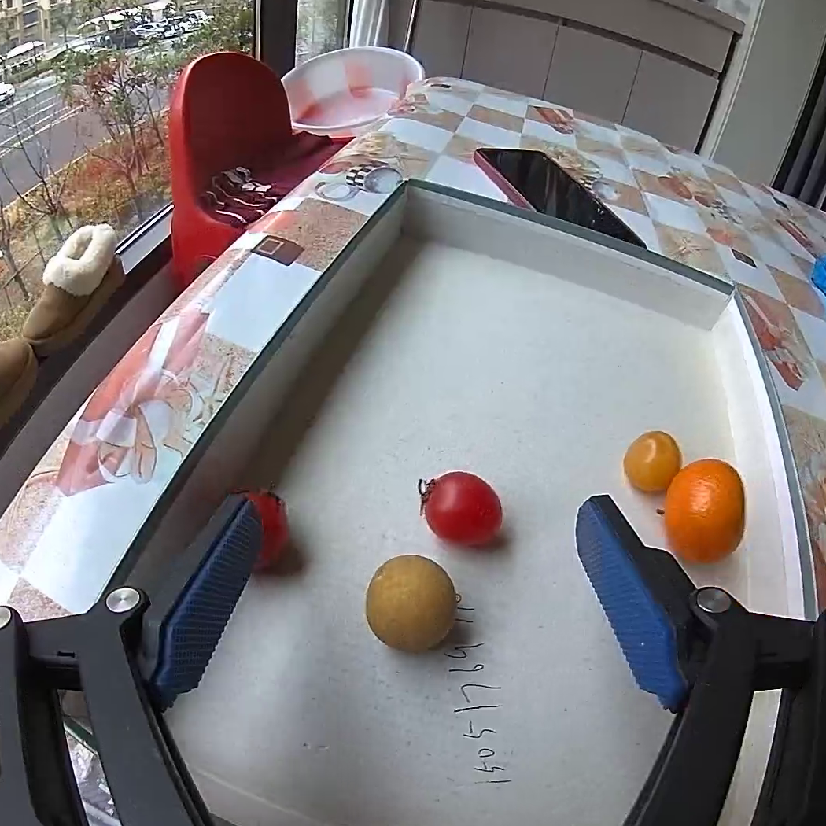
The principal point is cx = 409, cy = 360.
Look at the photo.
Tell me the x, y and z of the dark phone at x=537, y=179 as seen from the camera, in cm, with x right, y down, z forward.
(9.5, -15.3, 35.8)
